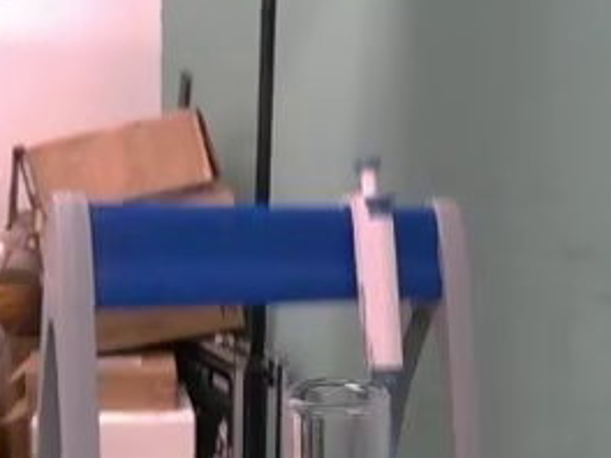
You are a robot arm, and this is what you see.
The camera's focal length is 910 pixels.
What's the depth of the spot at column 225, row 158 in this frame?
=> 2.20m
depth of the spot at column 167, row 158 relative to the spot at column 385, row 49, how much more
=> 0.37m
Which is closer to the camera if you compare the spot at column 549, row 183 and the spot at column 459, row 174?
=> The spot at column 549, row 183
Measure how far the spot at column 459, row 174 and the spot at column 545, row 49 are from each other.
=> 0.22m
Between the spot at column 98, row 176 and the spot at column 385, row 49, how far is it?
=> 0.65m
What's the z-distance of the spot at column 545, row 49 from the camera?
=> 1.07m
